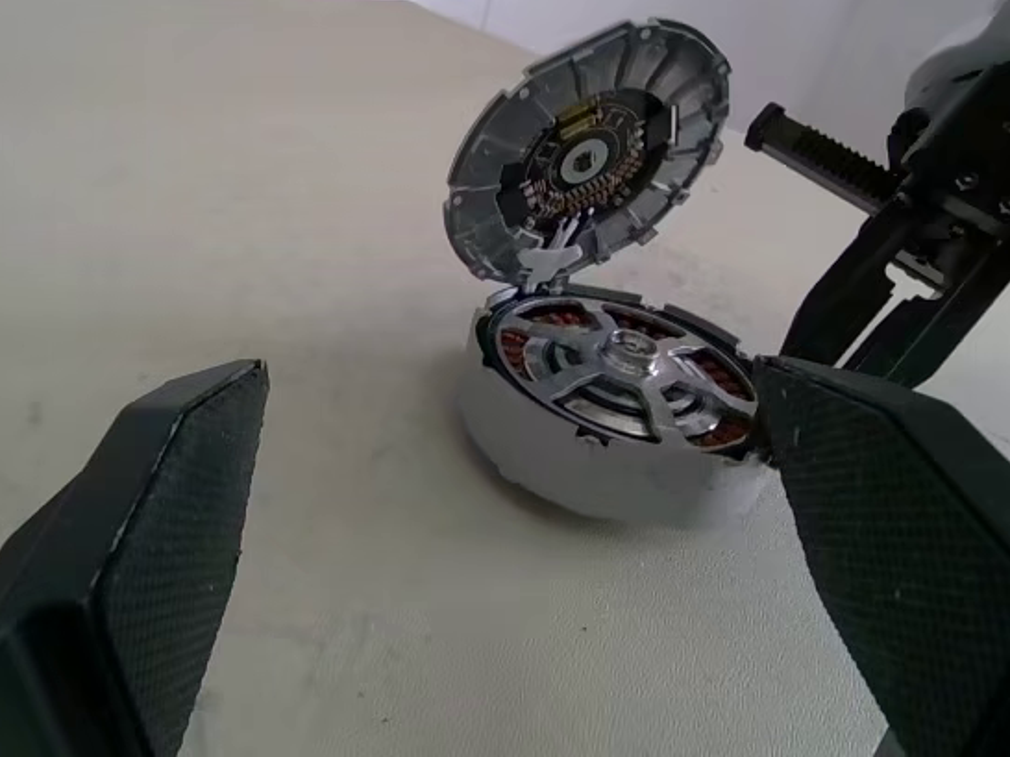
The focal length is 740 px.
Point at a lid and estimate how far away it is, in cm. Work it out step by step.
Location: (568, 173)
Endpoints: (446, 222), (728, 87)
Size in the image = √((728 - 446)² + (222 - 87)²) = 313 px
Actual size ≈ 8.1 cm
Depth = focal length × actual size / size in the image = 740 × 8.1 / 313 = 19.2 cm
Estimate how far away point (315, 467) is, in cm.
18.9
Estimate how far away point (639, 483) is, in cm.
18.2
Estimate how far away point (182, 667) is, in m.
0.072
